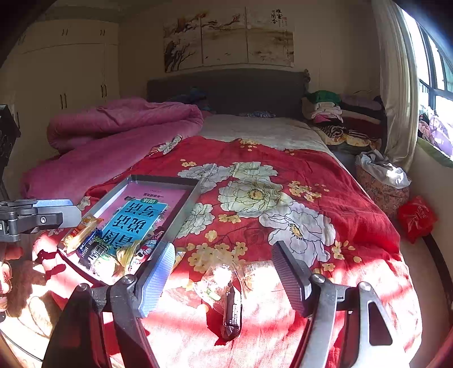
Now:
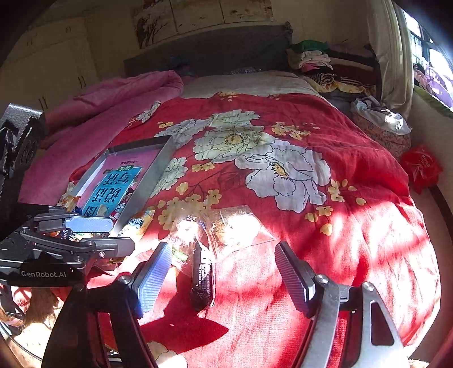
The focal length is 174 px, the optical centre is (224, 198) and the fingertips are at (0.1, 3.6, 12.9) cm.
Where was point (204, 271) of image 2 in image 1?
[237, 310]
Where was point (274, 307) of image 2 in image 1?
[288, 338]
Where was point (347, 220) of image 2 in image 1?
[345, 275]
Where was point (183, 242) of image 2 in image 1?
[219, 286]
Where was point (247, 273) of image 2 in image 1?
[267, 312]
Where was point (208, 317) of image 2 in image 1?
[235, 346]
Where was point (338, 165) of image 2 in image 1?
[343, 228]
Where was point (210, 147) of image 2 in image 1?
[234, 199]
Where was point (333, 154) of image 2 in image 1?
[340, 219]
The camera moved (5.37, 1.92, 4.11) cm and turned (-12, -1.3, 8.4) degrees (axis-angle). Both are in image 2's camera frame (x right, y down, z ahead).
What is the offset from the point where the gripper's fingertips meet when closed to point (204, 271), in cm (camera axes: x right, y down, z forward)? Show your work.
Same point in image 1: (237, 310)
Lens distortion: too large to triangulate
Depth by eye ≈ 15.2 cm
Right of the camera ≈ -1.8 cm
Down from the camera ≈ 6.9 cm
From the fingertips = (right, down, depth) − fingertips = (-1.8, 6.9, 15.2) − (0.1, 3.6, 12.9) = (-1.9, 3.3, 2.3) cm
Would closing now pinch that exact spot? no
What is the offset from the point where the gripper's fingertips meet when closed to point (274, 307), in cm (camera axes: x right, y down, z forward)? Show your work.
Same point in image 1: (288, 338)
Lens distortion: too large to triangulate
Depth by eye ≈ 12.6 cm
Right of the camera ≈ 4.4 cm
Down from the camera ≈ 9.6 cm
From the fingertips = (right, down, depth) − fingertips = (4.4, 9.6, 12.6) − (0.1, 3.6, 12.9) = (4.3, 6.0, -0.3) cm
Would closing now pinch that exact spot? no
